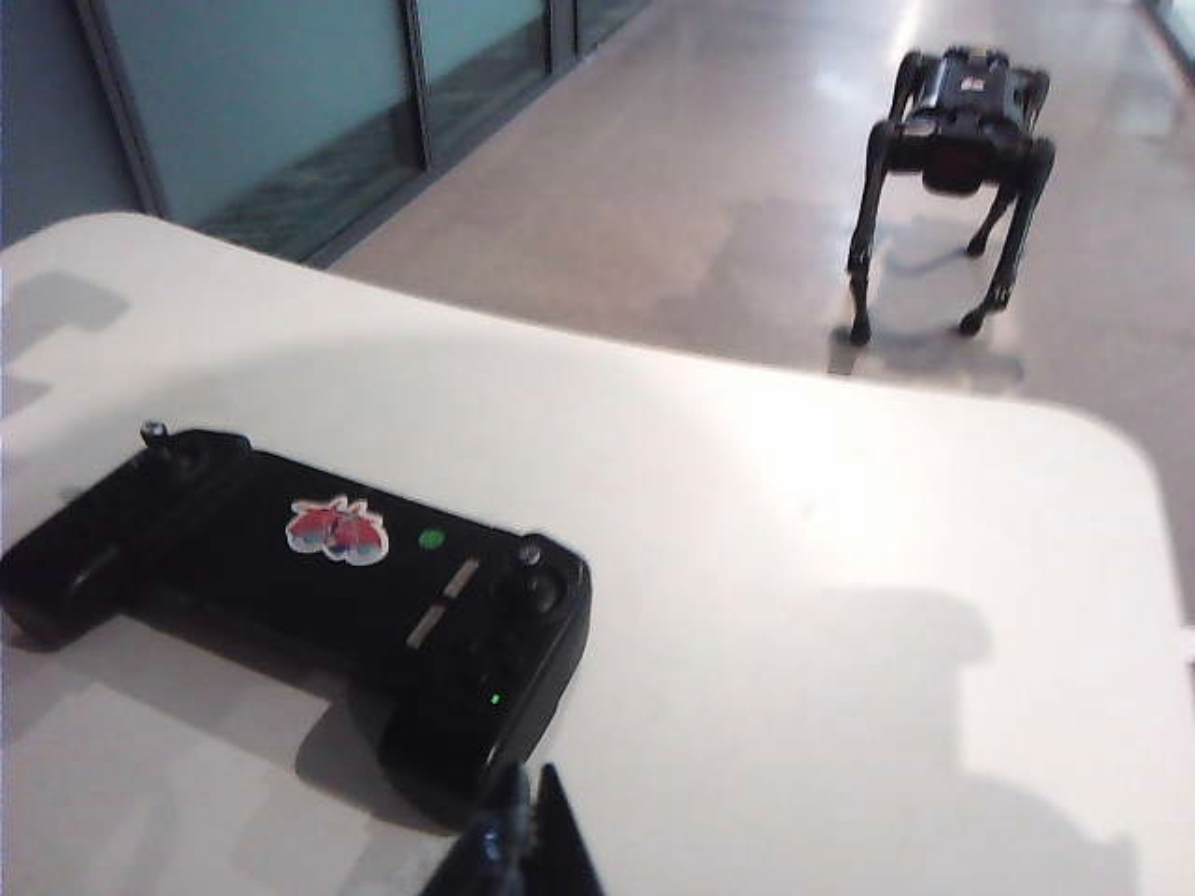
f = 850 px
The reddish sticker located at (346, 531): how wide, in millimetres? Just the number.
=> 41
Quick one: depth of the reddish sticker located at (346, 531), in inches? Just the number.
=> 13.7
